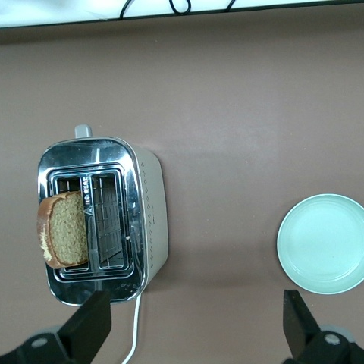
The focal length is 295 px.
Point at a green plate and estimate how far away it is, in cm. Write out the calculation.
Position in the image: (328, 242)
Endpoints: (327, 194), (327, 294)
Apparent size = 294 - 194 = 100 px
Actual size ≈ 20.0 cm
Depth = focal length × actual size / apparent size = 295 × 20.0 / 100 = 59.0 cm
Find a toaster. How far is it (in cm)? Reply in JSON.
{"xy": [148, 220], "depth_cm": 45.0}
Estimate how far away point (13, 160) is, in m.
0.618
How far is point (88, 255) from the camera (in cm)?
43.0
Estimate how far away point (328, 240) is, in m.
0.590
